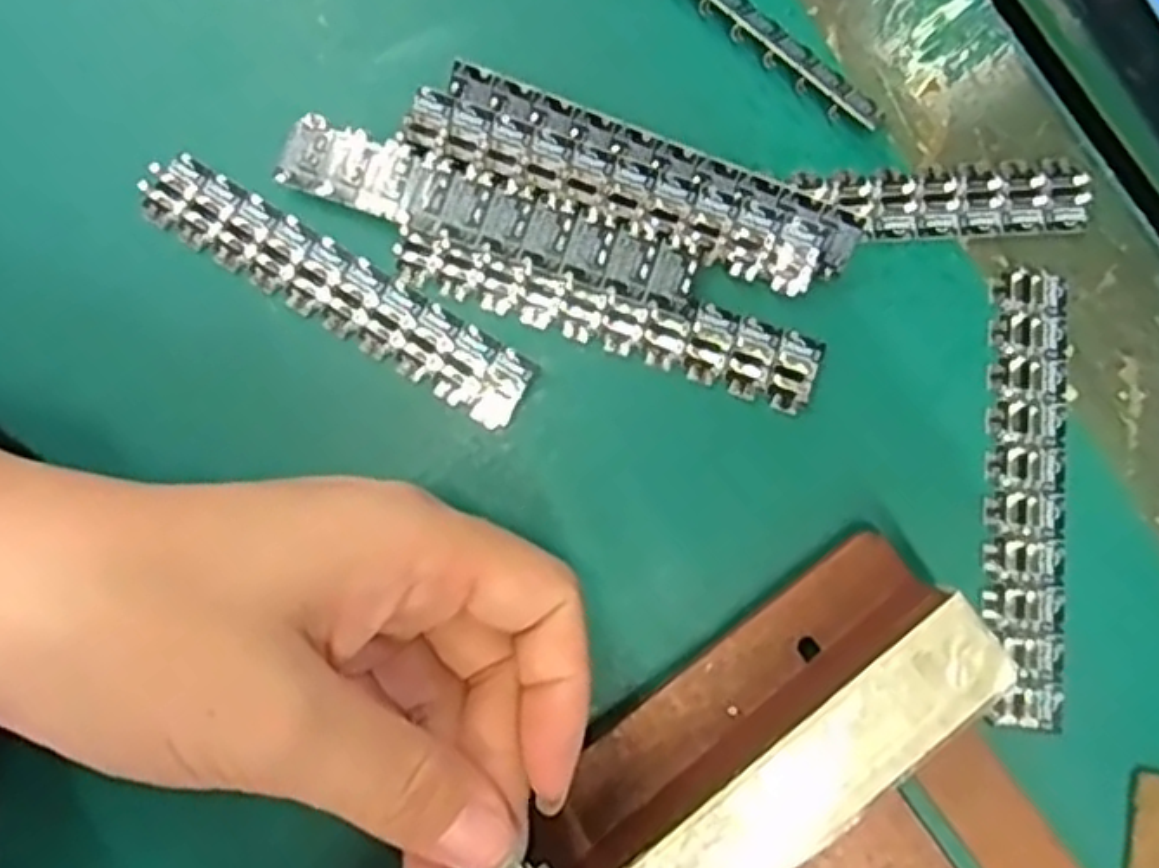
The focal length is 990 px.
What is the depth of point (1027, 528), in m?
0.239
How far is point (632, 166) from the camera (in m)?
0.241
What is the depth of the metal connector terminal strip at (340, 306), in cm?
24.7
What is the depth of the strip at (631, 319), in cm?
24.7
